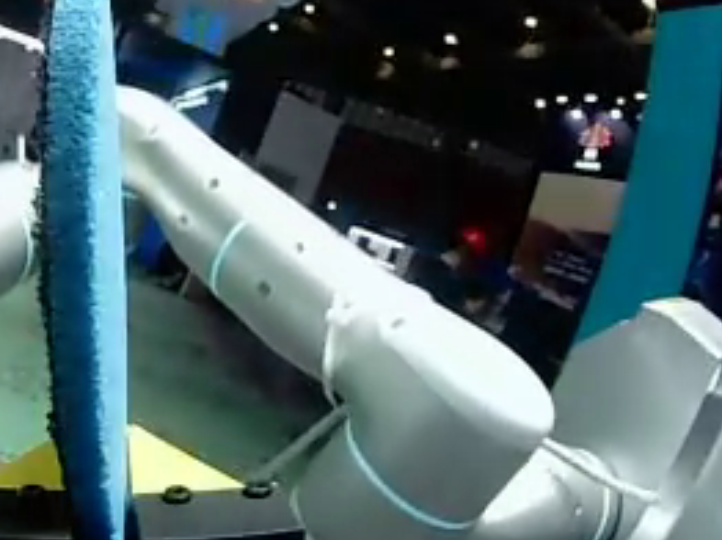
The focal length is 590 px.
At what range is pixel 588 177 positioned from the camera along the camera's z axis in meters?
5.314

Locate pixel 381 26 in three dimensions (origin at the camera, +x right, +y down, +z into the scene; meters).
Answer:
(0.399, -2.842, 6.616)

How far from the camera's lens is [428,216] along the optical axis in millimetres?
6261

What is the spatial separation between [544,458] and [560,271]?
4992 millimetres

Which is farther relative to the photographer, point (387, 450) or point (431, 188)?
point (431, 188)

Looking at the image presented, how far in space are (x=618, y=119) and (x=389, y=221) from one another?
275.2 cm

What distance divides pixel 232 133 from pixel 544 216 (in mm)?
3544

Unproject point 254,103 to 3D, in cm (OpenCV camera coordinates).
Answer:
(-116.6, -190.6, 643.8)

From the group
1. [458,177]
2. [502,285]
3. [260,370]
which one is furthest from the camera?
[458,177]

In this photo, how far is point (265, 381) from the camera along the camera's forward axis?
15.133 feet

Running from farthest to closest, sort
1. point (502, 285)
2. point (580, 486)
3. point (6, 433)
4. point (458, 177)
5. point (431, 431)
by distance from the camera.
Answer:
point (458, 177) > point (502, 285) > point (6, 433) > point (580, 486) > point (431, 431)

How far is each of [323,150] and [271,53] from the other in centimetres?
129.1

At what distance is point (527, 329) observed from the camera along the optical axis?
5104mm

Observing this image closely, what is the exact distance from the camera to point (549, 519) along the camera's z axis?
1.388 ft

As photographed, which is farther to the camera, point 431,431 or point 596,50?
point 596,50

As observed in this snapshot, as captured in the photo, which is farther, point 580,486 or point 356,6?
point 356,6

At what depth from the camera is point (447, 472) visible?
352mm

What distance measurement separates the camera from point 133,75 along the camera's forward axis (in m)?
5.990

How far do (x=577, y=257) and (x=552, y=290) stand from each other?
0.364 meters

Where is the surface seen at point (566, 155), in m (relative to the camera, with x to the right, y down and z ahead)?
(2.185, -1.065, 5.688)

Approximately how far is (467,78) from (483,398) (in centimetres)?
664.6

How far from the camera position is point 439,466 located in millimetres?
351

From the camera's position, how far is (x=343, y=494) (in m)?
0.366
